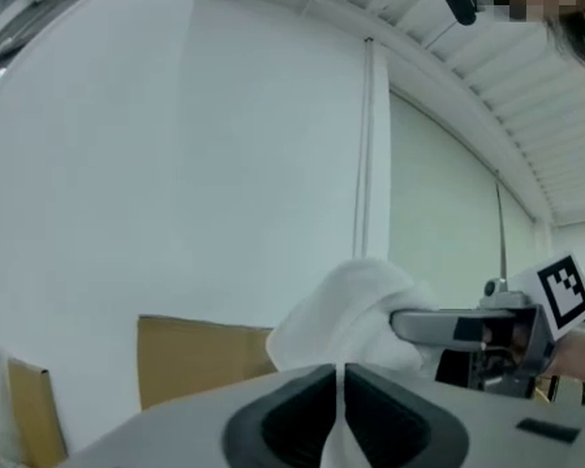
> Please verify whether the lens is less than 76 cm from point (499, 190).
Options: No | Yes
No
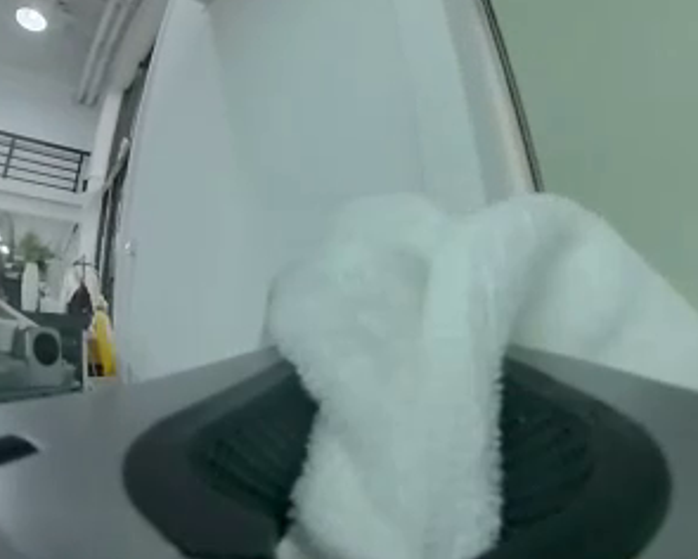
> Please verify whether the lens is less than 80 cm from point (185, 171).
Options: Yes | No
No
